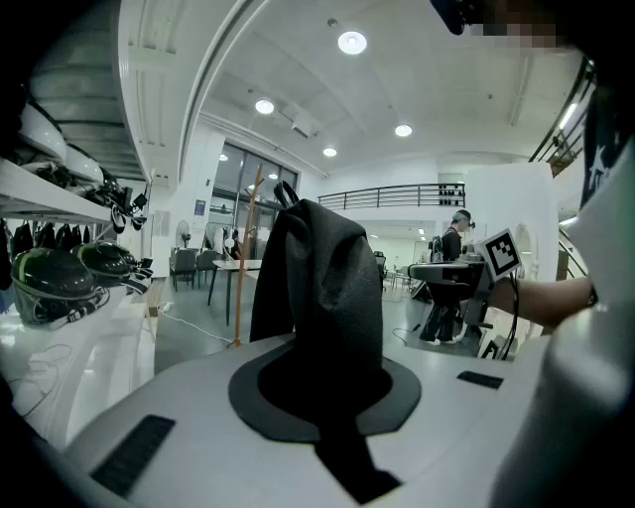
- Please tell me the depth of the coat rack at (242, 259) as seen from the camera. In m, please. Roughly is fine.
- approx. 1.12 m
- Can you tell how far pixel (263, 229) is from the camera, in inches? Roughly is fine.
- approx. 232 in
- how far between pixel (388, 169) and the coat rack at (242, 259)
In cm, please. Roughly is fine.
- approx. 631 cm
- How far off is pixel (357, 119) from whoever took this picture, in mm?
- approx. 4002 mm
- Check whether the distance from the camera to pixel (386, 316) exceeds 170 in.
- no
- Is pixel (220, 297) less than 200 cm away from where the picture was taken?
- no
